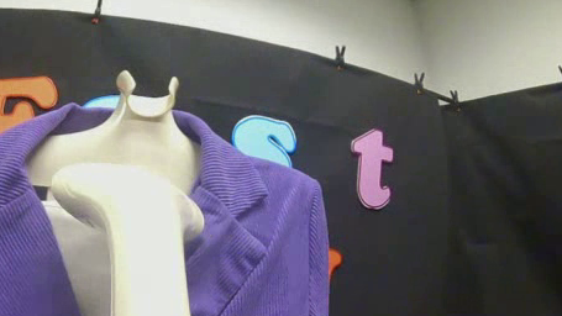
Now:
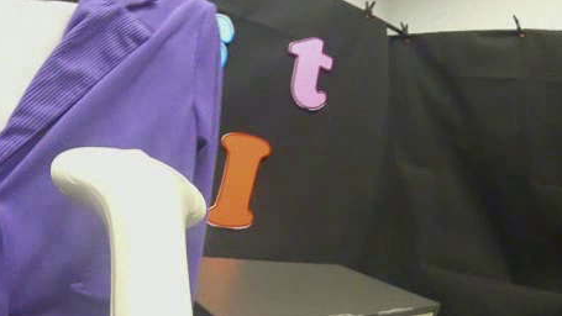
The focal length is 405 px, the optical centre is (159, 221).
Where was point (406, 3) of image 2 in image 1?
[449, 64]
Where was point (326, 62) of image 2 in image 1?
[387, 154]
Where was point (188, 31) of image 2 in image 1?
[296, 223]
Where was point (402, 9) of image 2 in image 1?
[446, 72]
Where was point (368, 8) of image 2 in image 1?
[418, 81]
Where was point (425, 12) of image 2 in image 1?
[470, 73]
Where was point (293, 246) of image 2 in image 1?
out of view
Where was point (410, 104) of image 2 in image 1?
[469, 179]
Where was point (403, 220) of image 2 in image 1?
[471, 300]
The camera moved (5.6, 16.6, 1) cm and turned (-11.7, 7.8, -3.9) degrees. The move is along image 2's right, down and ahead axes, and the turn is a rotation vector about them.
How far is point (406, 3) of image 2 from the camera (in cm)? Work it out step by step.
Match in image 1: (449, 64)
Lens distortion: too large to triangulate
Depth ≈ 191.9 cm
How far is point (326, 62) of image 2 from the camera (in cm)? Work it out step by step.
Match in image 1: (387, 154)
Lens distortion: too large to triangulate
Depth ≈ 124.6 cm
